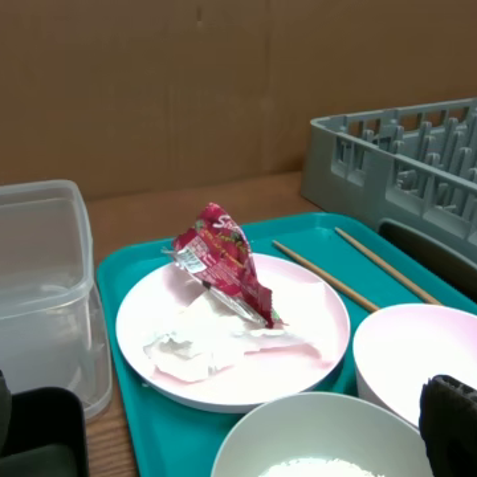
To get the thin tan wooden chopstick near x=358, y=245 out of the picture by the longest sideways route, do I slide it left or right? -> Left.
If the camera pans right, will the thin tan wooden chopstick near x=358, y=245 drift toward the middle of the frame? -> Yes.
